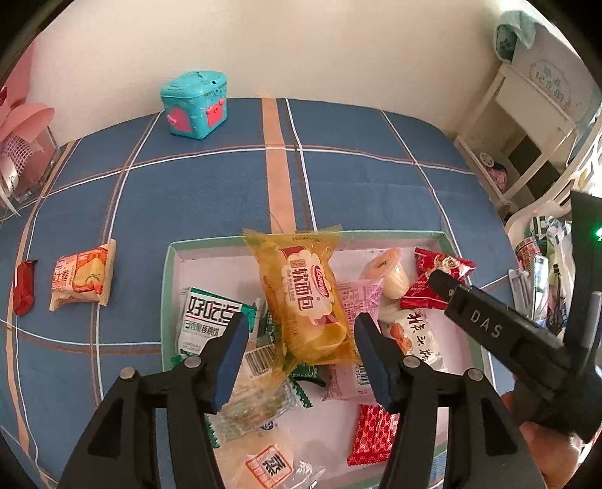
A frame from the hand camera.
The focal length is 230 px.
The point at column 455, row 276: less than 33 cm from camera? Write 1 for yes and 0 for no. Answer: 1
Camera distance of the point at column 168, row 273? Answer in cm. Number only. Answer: 16.6
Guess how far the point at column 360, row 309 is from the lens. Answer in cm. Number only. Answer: 15.7
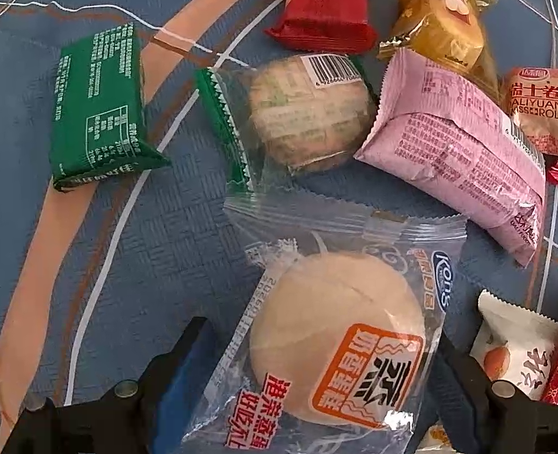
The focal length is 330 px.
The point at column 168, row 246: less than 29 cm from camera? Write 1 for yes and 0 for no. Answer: 1
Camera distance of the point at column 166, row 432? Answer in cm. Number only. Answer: 6.4
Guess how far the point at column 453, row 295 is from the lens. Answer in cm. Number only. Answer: 12.6
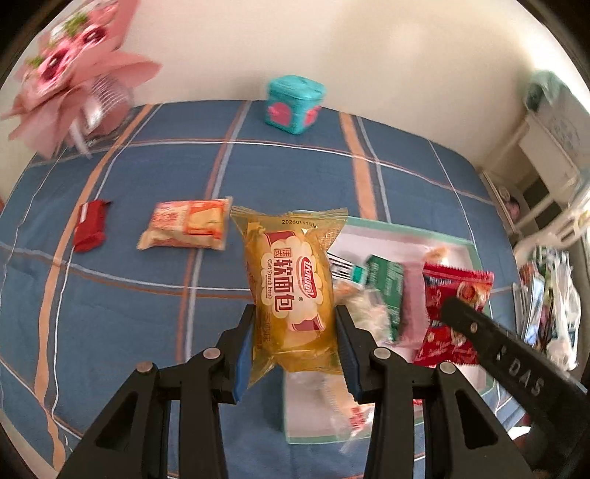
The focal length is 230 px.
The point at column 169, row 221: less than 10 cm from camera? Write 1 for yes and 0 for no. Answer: 0
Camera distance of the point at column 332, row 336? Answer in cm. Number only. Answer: 10.1
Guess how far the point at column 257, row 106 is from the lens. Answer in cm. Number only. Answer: 37.2
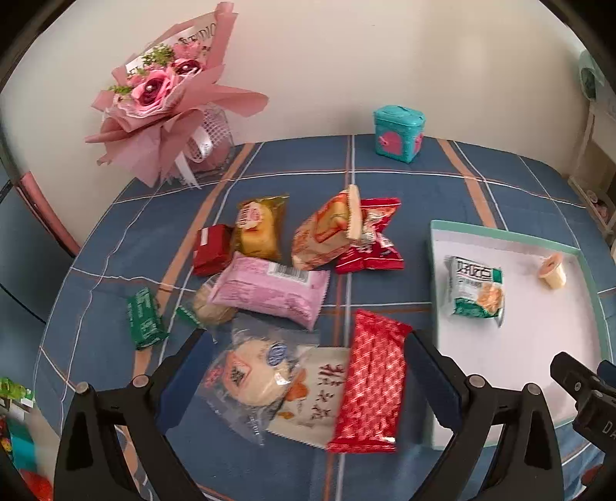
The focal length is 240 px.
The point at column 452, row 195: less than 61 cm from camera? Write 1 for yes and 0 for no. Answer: 1
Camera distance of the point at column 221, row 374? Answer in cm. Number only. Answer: 16.6
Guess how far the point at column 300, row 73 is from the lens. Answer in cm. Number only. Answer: 35.1
